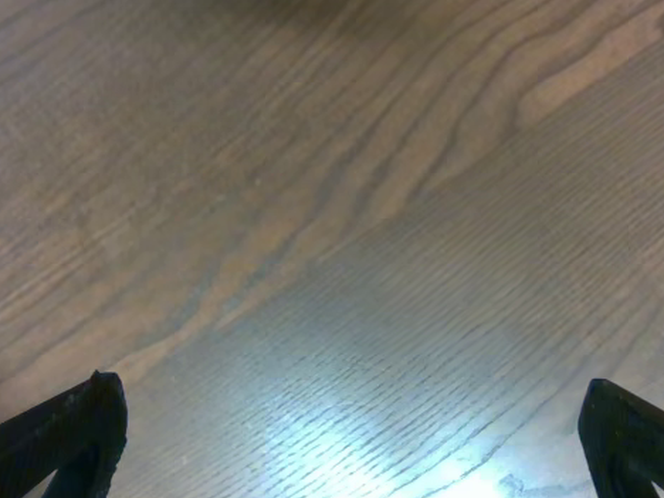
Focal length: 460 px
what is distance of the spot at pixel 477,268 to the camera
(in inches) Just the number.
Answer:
10.9
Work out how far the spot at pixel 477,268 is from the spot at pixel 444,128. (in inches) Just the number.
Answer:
3.4
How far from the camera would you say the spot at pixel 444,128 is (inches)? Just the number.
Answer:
10.7
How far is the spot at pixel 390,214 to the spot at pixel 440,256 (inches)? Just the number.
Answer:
1.6
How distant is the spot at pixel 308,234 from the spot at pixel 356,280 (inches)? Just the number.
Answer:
1.6
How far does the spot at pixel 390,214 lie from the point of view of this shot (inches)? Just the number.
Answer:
10.9
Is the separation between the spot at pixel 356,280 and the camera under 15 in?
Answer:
yes
